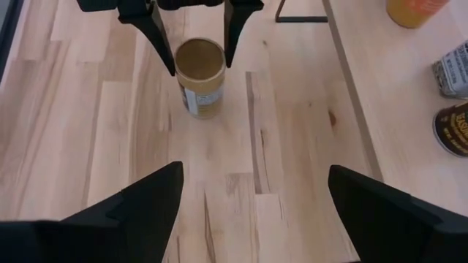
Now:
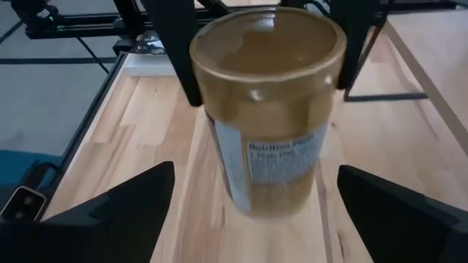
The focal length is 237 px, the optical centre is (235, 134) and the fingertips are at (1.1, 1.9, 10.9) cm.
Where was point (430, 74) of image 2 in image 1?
[333, 9]
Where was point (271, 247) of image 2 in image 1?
[210, 142]
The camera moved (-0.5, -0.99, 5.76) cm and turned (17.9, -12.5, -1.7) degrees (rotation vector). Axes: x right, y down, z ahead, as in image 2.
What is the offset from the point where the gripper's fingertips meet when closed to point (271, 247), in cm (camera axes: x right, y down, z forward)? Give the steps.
In image 1: (210, 142)
Lens distortion: small
Corrected for the turn = (210, 142) rotated by (-17.9, 12.5, 1.7) degrees = (261, 220)
Shift in y = 220 - 247 = -27 px
Pixels from centre = 220 - 134 = 86 px
Depth = (focal length * move down - pixels from centre * move ahead) / shift = (237 * (-0.99) - 86 * 5.76) / (-27) = (-234.63 - 495.36) / (-27) = -729.99 / (-27) = 27.0 cm
Right of the camera = (x - centre x) * depth / focal length = (271 - 235) * 27.0 / 237 = 4.1 cm
Down from the camera = (y - centre y) * depth / focal length = (247 - 134) * 27.0 / 237 = 12.9 cm
Offset = (right, down, depth) - fingertips = (4.1, 12.9, 27.0) - (1.1, 1.9, 10.9) = (3.0, 11.0, 16.1) cm
Would closing now pinch that exact spot? no
